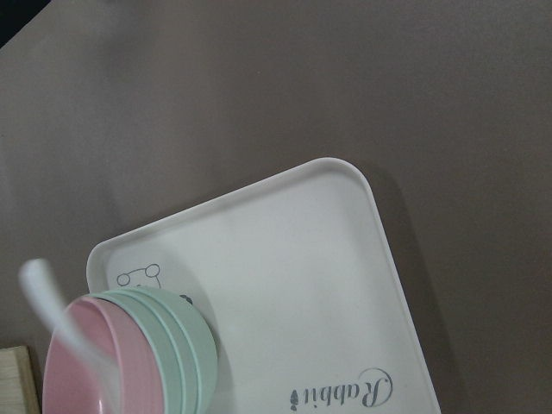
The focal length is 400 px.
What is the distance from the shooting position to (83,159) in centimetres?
42.8

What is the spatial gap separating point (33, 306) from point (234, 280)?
295mm

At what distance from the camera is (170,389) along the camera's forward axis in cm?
26.9

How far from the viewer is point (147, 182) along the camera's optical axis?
38.8cm

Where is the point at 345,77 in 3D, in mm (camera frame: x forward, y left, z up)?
(296, -51, 95)

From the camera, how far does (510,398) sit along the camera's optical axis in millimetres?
253

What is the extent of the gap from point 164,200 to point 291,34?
18.7 centimetres

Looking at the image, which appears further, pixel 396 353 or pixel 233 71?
pixel 233 71

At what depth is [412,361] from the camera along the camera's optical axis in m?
0.279

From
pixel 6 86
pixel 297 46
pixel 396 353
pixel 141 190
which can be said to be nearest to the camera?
pixel 396 353

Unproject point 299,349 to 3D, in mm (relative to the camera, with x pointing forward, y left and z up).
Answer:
(318, -18, -115)

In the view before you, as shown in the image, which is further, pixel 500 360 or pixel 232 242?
pixel 232 242

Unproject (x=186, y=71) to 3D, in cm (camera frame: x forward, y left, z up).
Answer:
(36.2, 8.2, 12.2)

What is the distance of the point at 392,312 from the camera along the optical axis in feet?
0.932

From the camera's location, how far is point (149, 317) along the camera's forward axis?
28.7 centimetres

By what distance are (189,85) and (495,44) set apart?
243 mm

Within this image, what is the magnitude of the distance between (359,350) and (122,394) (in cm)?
16.4

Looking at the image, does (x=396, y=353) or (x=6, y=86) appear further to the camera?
(x=6, y=86)

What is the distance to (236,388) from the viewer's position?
34.7 centimetres

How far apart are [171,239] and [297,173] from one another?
0.143m

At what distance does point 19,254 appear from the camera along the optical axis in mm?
487

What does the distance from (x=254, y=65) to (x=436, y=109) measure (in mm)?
150

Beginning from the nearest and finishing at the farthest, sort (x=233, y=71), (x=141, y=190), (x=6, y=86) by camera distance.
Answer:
(x=233, y=71) < (x=141, y=190) < (x=6, y=86)
